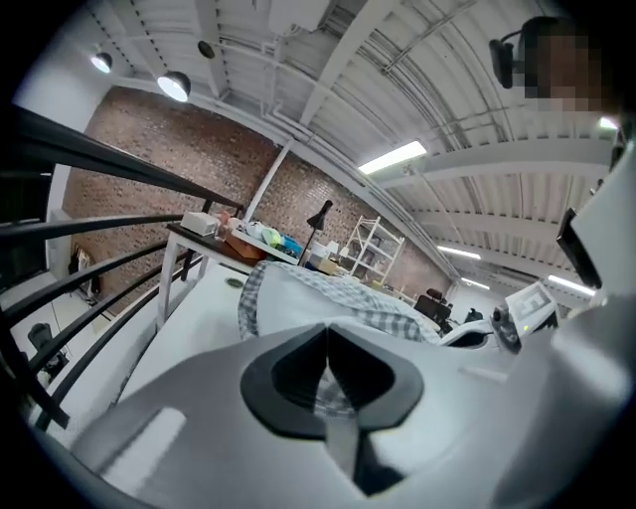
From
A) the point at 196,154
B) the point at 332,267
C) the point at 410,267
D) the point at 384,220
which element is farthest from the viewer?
the point at 410,267

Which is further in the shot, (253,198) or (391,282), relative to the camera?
(391,282)

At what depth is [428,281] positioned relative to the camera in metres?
5.019

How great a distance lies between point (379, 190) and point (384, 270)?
2.059 metres

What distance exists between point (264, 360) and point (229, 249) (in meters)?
0.827

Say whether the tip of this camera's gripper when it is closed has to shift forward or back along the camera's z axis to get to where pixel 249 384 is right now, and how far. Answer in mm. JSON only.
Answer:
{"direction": "back", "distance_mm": 57}

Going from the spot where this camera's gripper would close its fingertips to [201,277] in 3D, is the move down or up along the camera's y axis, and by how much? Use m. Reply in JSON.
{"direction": "down", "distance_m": 0.216}

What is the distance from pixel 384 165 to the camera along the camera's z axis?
1883mm

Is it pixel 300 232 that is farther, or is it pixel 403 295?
pixel 403 295

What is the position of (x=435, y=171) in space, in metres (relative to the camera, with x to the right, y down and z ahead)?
(1.598, -1.124, 1.685)

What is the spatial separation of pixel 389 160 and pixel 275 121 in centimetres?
206.7

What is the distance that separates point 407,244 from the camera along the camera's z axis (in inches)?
166.11

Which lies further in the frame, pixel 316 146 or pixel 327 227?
pixel 327 227

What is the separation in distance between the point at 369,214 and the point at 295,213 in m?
1.801

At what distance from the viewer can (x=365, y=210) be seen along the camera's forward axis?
3.502m

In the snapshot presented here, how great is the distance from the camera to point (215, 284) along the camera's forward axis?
0.362 meters

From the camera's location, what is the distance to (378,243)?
3.807m

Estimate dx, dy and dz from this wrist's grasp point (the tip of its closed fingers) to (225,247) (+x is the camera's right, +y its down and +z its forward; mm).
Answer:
(-532, -74, 616)

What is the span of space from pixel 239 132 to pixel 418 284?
21.890ft

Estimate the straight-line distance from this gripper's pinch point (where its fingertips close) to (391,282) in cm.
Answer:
472.4

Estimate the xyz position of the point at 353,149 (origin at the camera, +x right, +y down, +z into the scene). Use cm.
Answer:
(61.7, -204.4, 266.9)

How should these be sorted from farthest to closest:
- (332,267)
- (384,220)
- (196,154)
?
(384,220), (196,154), (332,267)

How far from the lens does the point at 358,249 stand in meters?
3.580

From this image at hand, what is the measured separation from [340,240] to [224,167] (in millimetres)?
2830

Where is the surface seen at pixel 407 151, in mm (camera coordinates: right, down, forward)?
(980, -1143, 1409)

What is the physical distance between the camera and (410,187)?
2.865 meters

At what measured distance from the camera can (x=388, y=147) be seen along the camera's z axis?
2166 millimetres
